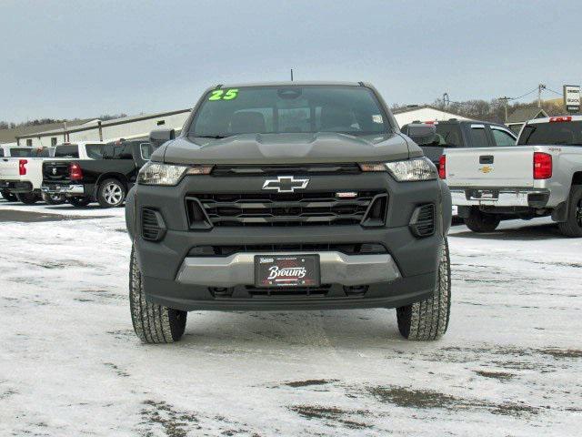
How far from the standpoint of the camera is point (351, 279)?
4941 millimetres

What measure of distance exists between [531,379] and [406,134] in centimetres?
255

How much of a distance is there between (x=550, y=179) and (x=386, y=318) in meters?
6.35

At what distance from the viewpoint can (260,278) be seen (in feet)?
16.2

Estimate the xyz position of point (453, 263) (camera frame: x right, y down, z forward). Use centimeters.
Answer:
(189, 52, 1002)

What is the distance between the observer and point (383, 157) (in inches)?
202

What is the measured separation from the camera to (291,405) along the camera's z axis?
14.1ft

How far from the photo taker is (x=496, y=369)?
16.5 ft

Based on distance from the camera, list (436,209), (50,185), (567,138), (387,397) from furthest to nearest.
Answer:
(50,185) → (567,138) → (436,209) → (387,397)

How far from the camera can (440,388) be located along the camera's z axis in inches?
181

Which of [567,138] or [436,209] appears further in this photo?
[567,138]

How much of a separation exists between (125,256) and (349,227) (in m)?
6.68

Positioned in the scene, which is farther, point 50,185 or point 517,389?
point 50,185

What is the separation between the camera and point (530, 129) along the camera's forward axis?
14.5 meters

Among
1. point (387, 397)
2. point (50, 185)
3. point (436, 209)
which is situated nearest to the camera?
point (387, 397)

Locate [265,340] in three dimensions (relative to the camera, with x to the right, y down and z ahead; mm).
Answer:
(-177, 831, 5906)

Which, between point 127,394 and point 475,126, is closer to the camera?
point 127,394

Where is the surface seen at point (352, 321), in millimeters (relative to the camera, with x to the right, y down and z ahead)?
(466, 784, 6555)

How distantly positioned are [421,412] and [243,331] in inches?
90.2

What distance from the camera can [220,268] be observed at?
16.2 feet

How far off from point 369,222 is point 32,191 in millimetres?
20710

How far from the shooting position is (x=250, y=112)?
21.2 ft

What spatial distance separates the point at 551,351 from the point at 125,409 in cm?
275
